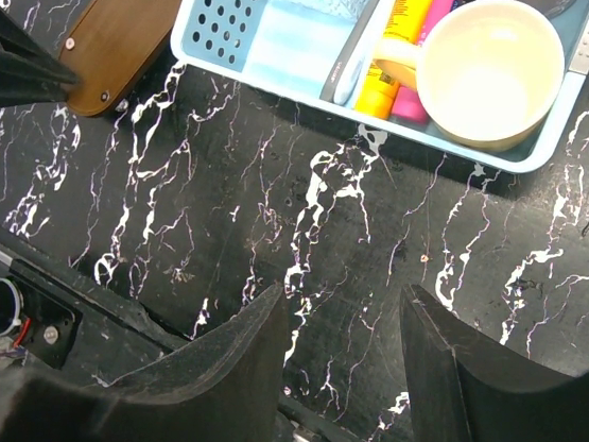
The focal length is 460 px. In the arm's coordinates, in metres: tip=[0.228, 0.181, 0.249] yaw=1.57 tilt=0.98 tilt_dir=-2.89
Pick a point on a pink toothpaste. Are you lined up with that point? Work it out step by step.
Pink toothpaste: at (406, 106)
Going straight down, the gripper lands at: (441, 270)
Error right in the image ≈ -0.018 m
Error up in the image ≈ 0.126 m
Image right, in the arm's axes = (cos(yaw), sin(yaw)) = (cos(1.57), sin(1.57)) = (0.001, 1.000)
Image up, in the arm's axes = (-sin(yaw), cos(yaw)) = (-1.000, 0.001)
Move = error right × image right + error up × image up = -0.018 × (0.001, 1.000) + 0.126 × (-1.000, 0.001) = (-0.126, -0.018) m
New position = tip + move = (0.228, 0.181) + (-0.126, -0.018) = (0.102, 0.163) m
Distance to move = √((-0.126)² + (-0.018)²) = 0.127 m
Lined up (within 0.02 m)? 0.127 ≥ 0.02, so no
